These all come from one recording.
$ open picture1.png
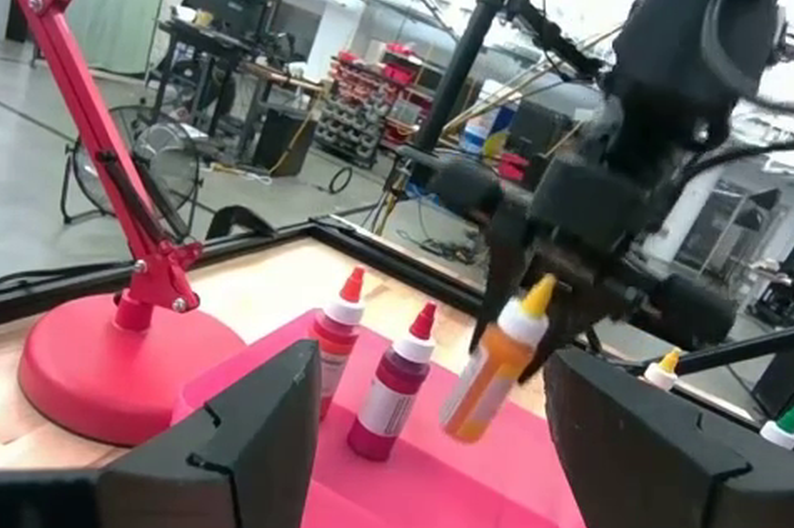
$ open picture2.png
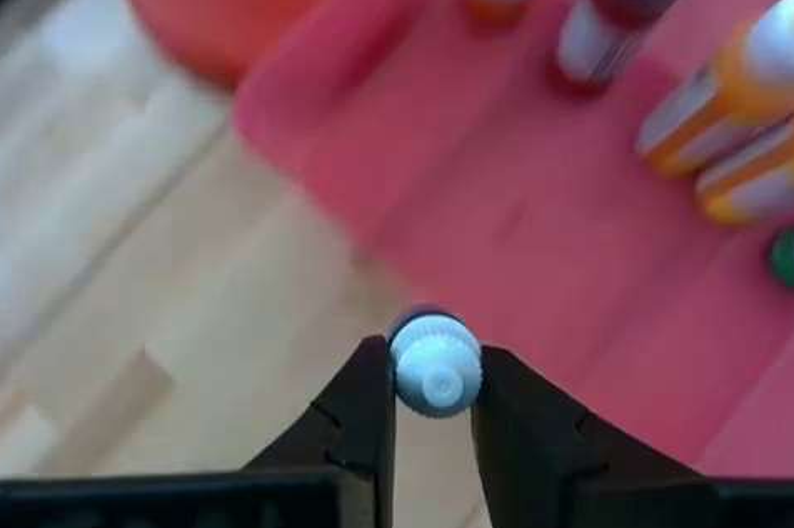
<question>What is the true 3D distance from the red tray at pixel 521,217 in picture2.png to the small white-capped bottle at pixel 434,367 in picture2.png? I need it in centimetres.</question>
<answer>About 19.2 cm.</answer>
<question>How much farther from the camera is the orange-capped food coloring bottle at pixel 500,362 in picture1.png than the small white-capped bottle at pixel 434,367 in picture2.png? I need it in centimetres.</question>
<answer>23.9 cm.</answer>
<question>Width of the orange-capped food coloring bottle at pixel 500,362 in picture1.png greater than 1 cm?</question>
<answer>Yes.</answer>
